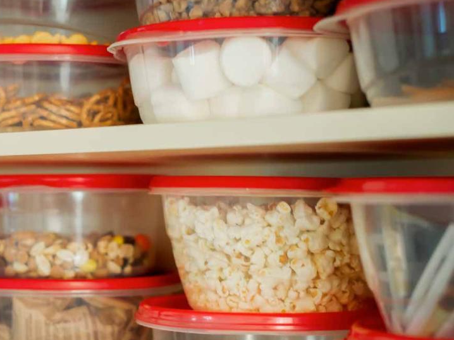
* **the red plastic lid at (236, 321) depth estimate:** 38.9 inches.
* **the red plastic lid at (236, 321) long side:** 7.0 inches.
* **real length of the clear plastic container at (236, 68):** 7.3 inches.
* **object length the white marshmallow at (319, 52):** 1.9 inches.
